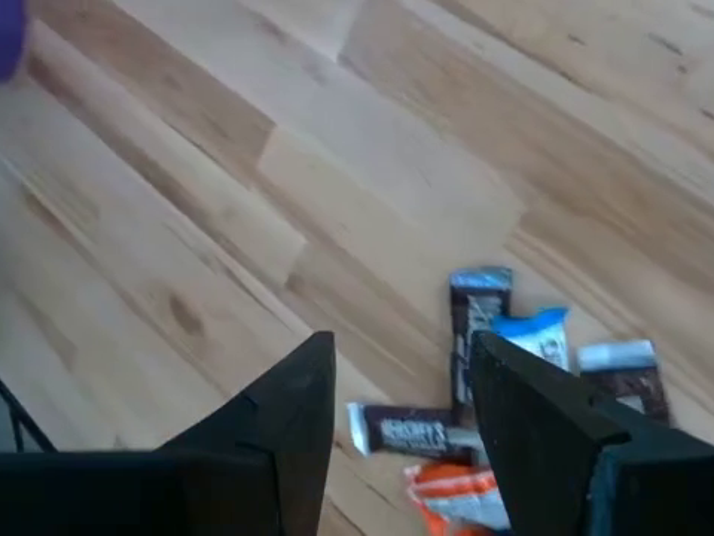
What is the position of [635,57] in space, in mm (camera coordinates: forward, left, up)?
(178, -105, 79)

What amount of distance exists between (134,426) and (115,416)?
25mm

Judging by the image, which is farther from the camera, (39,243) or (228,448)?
(39,243)

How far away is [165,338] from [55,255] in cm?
13.7

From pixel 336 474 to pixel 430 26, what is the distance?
253 mm

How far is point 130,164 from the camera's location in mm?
333

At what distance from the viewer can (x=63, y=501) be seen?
1.40 inches

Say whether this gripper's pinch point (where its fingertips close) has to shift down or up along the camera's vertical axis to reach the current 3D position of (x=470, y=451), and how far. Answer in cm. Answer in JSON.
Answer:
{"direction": "down", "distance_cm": 7.1}

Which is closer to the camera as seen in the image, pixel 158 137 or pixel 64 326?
pixel 158 137

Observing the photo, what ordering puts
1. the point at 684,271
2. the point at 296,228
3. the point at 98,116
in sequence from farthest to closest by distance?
the point at 98,116
the point at 296,228
the point at 684,271

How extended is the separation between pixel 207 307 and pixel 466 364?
18.3 cm

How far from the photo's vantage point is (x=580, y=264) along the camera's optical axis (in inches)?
8.00

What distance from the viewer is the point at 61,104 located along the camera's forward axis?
1.175 ft

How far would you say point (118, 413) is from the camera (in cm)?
40.6

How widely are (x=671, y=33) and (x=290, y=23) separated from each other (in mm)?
172

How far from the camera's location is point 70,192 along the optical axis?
0.375 metres

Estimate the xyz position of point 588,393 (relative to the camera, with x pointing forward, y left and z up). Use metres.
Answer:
(0.074, -0.036, -0.019)

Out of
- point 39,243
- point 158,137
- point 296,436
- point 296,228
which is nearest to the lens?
point 296,436

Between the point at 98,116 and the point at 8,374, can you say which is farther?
the point at 8,374

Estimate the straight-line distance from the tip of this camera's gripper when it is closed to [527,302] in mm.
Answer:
126

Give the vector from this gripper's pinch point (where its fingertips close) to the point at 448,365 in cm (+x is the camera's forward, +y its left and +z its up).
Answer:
(13.5, -3.4, -3.1)

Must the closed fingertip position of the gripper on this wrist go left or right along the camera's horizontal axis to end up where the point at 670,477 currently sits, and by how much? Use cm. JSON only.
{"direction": "right", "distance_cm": 1.9}

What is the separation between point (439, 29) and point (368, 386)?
184 millimetres

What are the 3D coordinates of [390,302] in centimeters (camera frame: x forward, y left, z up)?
(25.3, -1.8, -1.8)

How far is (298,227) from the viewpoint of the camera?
0.897 feet

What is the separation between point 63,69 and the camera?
13.72 inches

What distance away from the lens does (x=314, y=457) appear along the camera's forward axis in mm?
81
